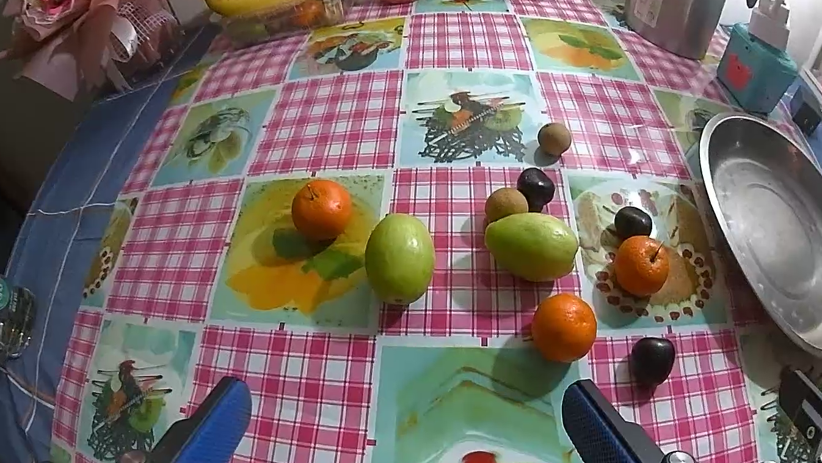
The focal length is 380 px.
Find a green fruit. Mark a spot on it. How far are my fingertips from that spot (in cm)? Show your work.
Where the fingertips would meet: pixel (402, 367), depth ~ 13.1 cm
Green fruit: pixel (534, 248), depth ~ 18.8 cm
Ahead = object depth - fingertip depth = 18.8 - 13.1 = 5.7 cm
Right of the fingertips ~ 6.9 cm
Down from the fingertips ~ -4.6 cm
Straight-line distance = sqrt(ahead**2 + right**2 + down**2) = sqrt(5.7**2 + 6.9**2 + (-4.6)**2) = 10.1 cm
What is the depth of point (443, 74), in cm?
30.3
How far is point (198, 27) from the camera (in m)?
0.456
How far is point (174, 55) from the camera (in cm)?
42.6
